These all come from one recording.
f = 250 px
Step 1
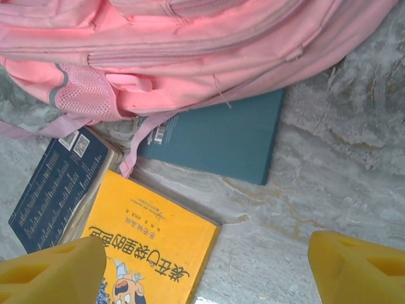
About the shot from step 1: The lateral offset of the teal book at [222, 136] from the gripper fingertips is 0.017 m right.
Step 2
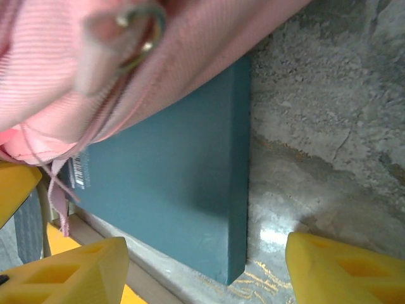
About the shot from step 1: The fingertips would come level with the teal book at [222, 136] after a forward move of 0.150 m.
